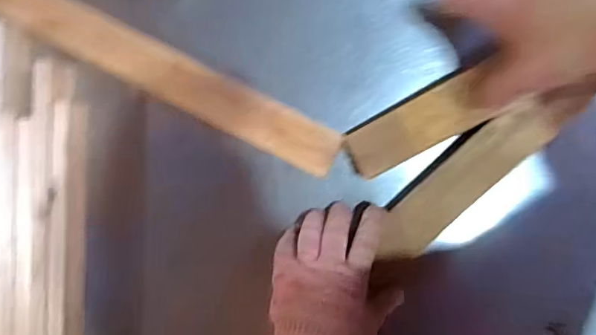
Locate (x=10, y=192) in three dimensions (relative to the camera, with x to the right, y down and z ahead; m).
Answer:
(-0.309, 0.026, 0.545)

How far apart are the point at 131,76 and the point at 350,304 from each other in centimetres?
33.8

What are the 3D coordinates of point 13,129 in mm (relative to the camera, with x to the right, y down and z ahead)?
(-307, -41, 545)

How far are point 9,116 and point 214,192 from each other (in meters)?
0.236

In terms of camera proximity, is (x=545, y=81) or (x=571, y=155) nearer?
(x=545, y=81)

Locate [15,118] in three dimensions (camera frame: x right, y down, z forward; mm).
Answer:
(-305, -53, 545)

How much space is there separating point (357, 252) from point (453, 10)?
0.245 m

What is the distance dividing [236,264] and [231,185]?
0.298 feet

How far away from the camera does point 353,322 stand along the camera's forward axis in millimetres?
484

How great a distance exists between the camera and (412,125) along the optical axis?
0.512 meters

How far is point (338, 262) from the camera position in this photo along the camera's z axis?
0.504 m

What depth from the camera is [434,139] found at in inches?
20.38

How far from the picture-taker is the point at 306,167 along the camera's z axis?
1.800 feet

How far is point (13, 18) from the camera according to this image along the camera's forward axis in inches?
21.76

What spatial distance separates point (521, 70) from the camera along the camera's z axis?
43.3 cm

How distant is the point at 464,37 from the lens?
0.538 meters

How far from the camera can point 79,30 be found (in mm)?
563

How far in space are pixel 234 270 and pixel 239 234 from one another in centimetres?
4.2

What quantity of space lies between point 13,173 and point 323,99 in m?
0.352

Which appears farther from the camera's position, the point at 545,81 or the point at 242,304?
the point at 242,304

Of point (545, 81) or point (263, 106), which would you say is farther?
point (263, 106)
